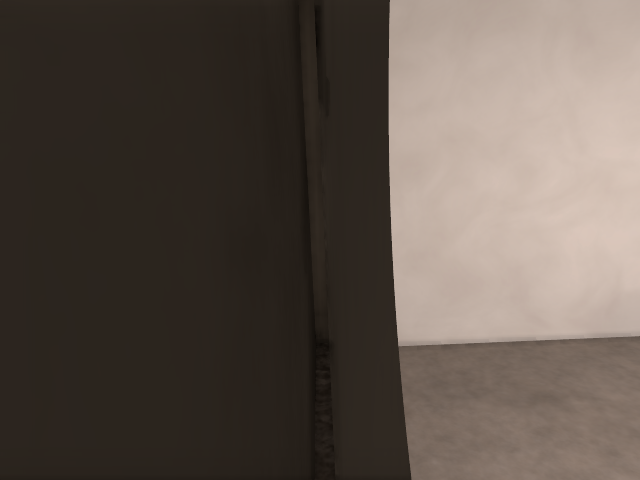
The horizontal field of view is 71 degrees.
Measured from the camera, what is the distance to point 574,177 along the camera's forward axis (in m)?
2.456

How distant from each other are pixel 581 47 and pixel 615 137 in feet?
1.668

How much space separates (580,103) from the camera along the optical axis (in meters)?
2.356

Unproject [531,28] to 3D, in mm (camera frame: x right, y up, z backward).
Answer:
(1058, 1058, -2262)

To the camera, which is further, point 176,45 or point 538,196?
point 538,196

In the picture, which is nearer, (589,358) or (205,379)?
(205,379)

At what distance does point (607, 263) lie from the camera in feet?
8.475

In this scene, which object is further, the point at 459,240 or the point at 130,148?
the point at 459,240

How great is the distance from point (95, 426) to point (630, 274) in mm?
3082

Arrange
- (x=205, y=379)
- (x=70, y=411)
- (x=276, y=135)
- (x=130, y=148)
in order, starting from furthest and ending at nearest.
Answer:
(x=276, y=135) > (x=205, y=379) > (x=130, y=148) > (x=70, y=411)

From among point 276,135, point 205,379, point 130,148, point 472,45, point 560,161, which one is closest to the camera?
point 130,148

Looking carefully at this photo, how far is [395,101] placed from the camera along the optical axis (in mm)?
2351

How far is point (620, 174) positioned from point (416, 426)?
174.4cm

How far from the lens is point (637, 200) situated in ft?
8.167

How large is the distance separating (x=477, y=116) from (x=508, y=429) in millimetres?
1526

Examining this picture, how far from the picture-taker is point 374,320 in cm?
2.9

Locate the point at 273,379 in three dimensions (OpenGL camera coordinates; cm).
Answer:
(-6.3, -19.0, -61.5)

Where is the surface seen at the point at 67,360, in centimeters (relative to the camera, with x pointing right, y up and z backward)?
(-7.4, -3.5, -13.3)

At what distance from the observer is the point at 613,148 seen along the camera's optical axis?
7.927ft

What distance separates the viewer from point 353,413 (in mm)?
61

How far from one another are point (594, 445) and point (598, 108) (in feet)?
5.399

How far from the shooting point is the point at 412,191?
2473mm

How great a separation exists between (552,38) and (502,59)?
261 millimetres
